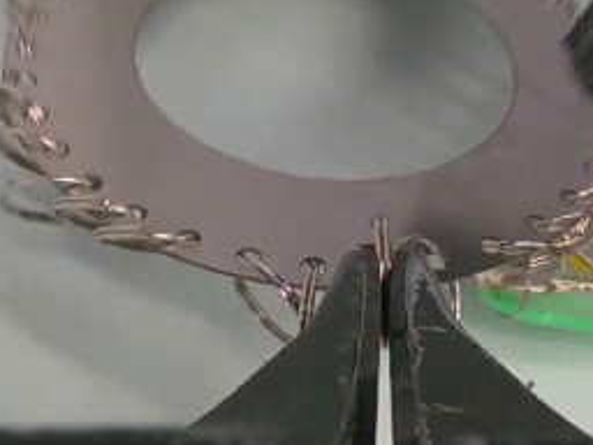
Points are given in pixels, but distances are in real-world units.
> Kindly provide the distance between the spot at pixel column 582, row 300 and the spot at pixel column 218, row 371.
3.5 inches.
> From where this photo was taken, how far away is the spot at pixel column 360, row 98?
9.3 inches.
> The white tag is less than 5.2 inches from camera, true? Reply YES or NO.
I don't see the white tag anywhere in the frame.
> Find a green tag. Give the pixel, then the depth in inches.
column 564, row 309, 8.5 inches
